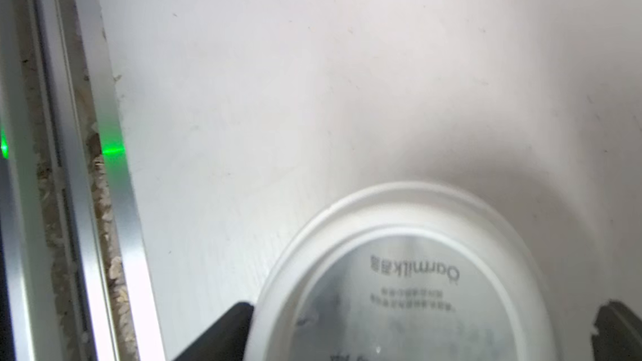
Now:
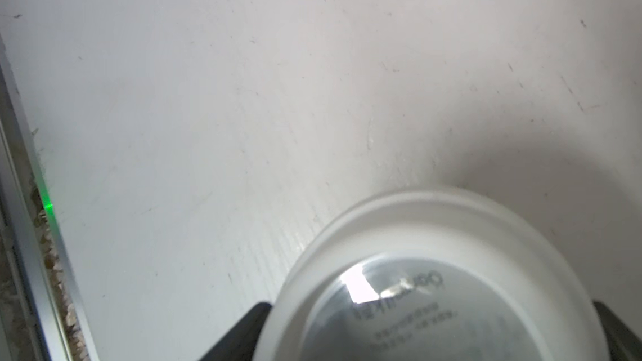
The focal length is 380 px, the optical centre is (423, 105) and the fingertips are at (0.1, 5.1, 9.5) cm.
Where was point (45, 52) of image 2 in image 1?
[136, 2]
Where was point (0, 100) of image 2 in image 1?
[70, 40]
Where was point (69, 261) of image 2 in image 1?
[137, 211]
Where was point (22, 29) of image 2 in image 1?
out of view
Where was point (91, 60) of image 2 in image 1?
[183, 19]
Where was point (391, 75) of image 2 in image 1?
[480, 87]
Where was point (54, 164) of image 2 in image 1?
[134, 112]
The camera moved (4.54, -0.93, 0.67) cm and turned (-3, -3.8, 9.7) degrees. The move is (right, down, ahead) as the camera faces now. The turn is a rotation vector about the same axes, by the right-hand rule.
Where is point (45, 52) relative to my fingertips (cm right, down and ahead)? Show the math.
Match in image 1: (136, 2)
Lens distortion: small
Corrected for the turn = (136, 2) rotated by (3, 3.8, -9.7) degrees = (156, 32)
Parallax in x = 156 − 45 = 111 px
Pixels from centre = 156 − 423 = -267 px
Depth = (focal length × move right − pixels from centre × move ahead) ÷ parallax = (380 × 4.54 − (-267) × 0.67) ÷ 111 = (1725.2 − (-178.89)) ÷ 111 = 1904.09 ÷ 111 = 17.2 cm
Right of the camera ≈ -17.2 cm
Down from the camera ≈ -2.2 cm
Offset = (right, down, depth) − fingertips = (-17.2, -2.2, 17.2) − (0.1, 5.1, 9.5) = (-17.3, -7.3, 7.7) cm
Between the fingers? no
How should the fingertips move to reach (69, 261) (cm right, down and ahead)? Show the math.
Match in image 1: (137, 211)
Lens distortion: small
Corrected for the turn = (137, 211) rotated by (3, 3.8, -9.7) degrees = (197, 227)
Parallax in x = 197 − 69 = 128 px
Pixels from centre = 197 − 423 = -226 px
Depth = (focal length × move right − pixels from centre × move ahead) ÷ parallax = (380 × 4.54 − (-226) × 0.67) ÷ 128 = (1725.2 − (-151.42)) ÷ 128 = 1876.62 ÷ 128 = 14.7 cm
Right of the camera ≈ -13.8 cm
Down from the camera ≈ 5.6 cm
Offset = (right, down, depth) − fingertips = (-13.8, 5.6, 14.7) − (0.1, 5.1, 9.5) = (-13.9, 0.5, 5.2) cm
Between the fingers? no
